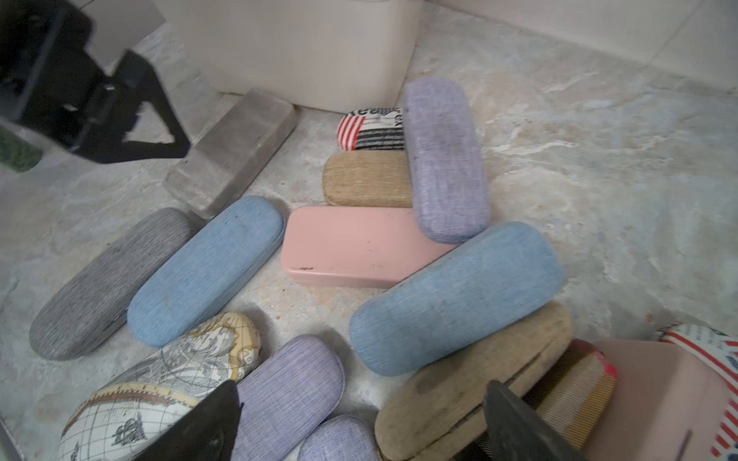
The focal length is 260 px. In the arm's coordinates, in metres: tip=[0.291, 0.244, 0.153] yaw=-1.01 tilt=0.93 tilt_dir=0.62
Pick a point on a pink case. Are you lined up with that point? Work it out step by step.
Pink case: pixel (347, 245)
Going straight down, the gripper lands at: (371, 387)
Error right in the picture ≈ -0.020 m
Error up in the picture ≈ 0.108 m
Picture right, in the arm's axes = (cos(yaw), sin(yaw)) = (cos(-1.01), sin(-1.01)) = (0.532, -0.847)
Picture up, in the arm's axes = (-sin(yaw), cos(yaw)) = (0.847, 0.532)
Move = error right · picture right + error up · picture up = -0.020 · (0.532, -0.847) + 0.108 · (0.847, 0.532) = (0.081, 0.074) m
Goal = tip + move = (0.291, 0.244) + (0.081, 0.074) = (0.372, 0.318) m
Length of the move = √(0.081² + 0.074²) = 0.110 m
Lined up (within 0.02 m)? 0.110 ≥ 0.02, so no
